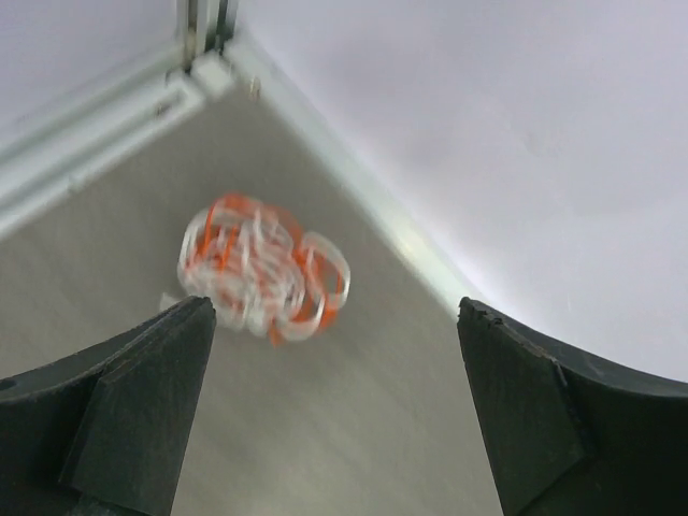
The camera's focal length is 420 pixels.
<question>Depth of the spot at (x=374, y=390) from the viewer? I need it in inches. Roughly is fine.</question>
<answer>11 in.</answer>
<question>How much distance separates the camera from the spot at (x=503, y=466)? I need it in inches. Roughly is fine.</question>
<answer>4 in.</answer>
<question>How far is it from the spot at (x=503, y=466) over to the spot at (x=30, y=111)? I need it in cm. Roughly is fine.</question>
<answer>31 cm.</answer>
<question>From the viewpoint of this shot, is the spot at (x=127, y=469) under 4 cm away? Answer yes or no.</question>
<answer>No.</answer>
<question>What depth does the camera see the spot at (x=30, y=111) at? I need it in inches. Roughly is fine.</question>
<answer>10 in.</answer>
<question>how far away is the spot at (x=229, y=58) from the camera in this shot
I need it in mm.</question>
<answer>309 mm.</answer>
